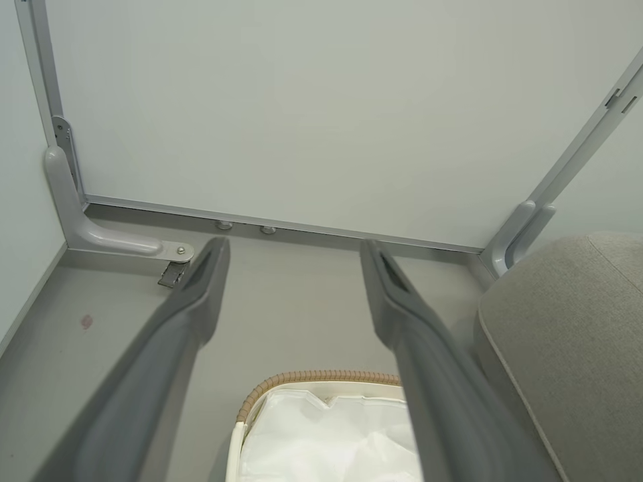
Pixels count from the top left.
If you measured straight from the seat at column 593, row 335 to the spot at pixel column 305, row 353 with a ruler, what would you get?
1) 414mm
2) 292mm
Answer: 1
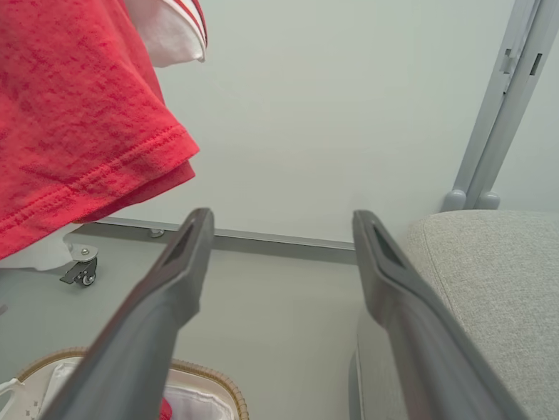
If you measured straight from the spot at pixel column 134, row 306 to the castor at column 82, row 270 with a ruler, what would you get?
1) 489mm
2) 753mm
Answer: 2
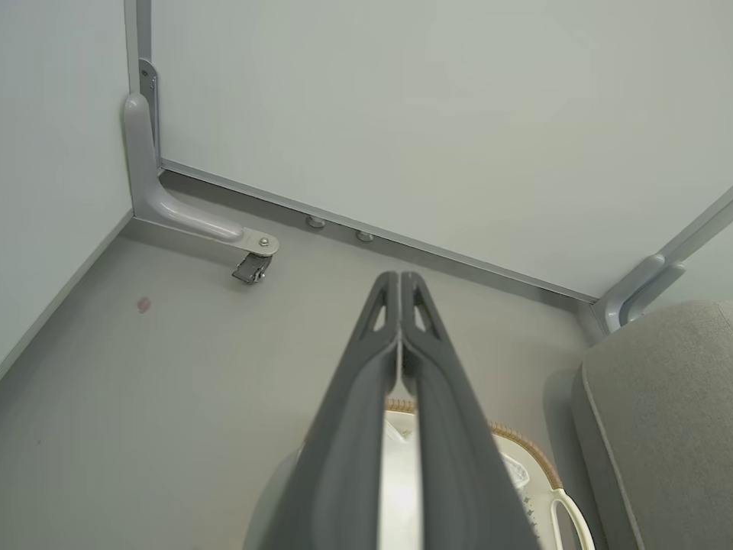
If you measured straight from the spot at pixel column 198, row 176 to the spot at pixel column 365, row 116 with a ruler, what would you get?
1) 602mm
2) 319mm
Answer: 2
